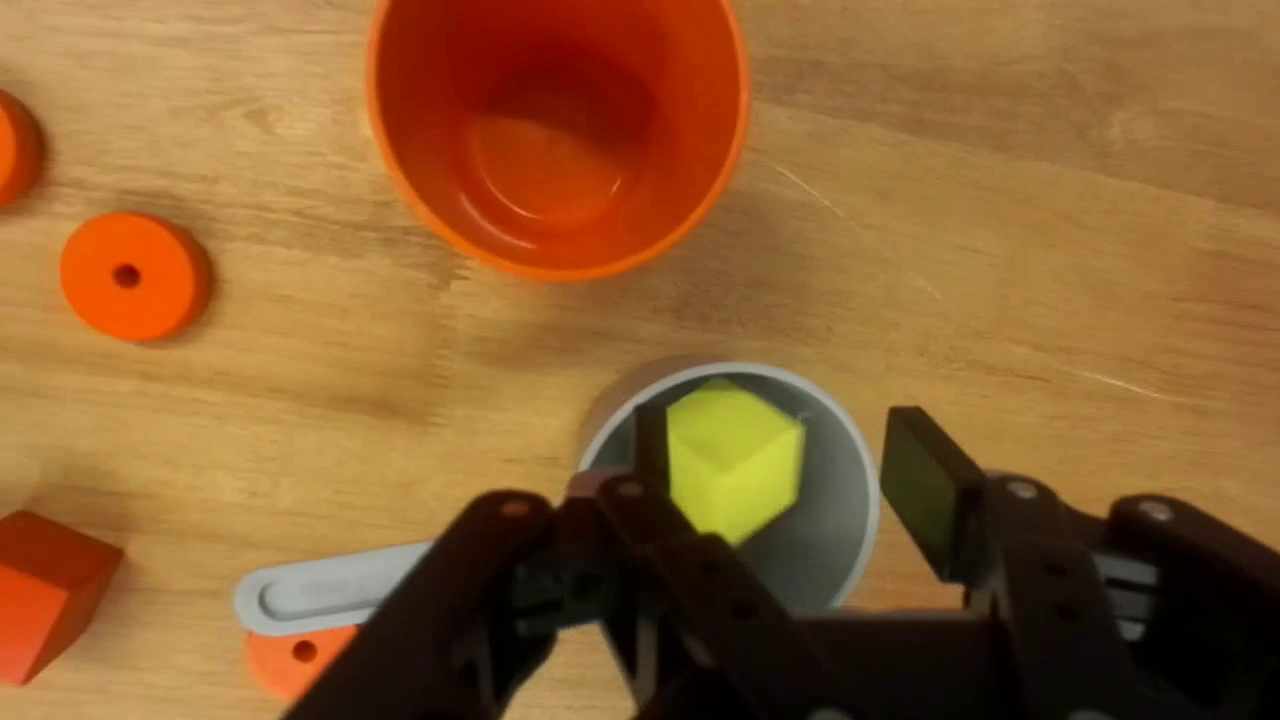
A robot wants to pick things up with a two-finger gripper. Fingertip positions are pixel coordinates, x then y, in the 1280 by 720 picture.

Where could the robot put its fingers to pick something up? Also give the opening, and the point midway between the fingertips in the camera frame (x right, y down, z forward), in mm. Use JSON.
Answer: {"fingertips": [[120, 175], [163, 374]], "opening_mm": 59, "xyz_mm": [-148, -26, 216]}

